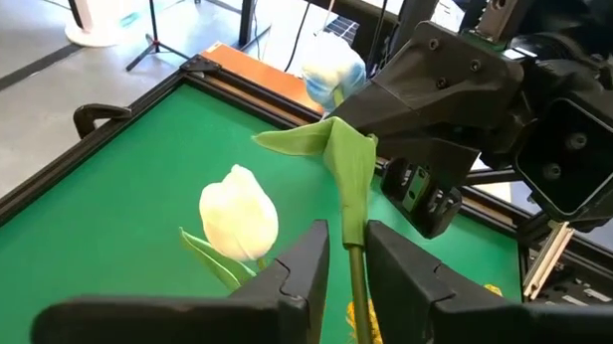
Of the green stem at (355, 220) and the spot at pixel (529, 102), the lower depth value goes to the green stem at (355, 220).
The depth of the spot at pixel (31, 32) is 205.1 cm.
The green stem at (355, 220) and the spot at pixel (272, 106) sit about 60.1 cm from each other.
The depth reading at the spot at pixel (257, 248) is 14.7 cm.
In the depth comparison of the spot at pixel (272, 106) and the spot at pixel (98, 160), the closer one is the spot at pixel (98, 160).
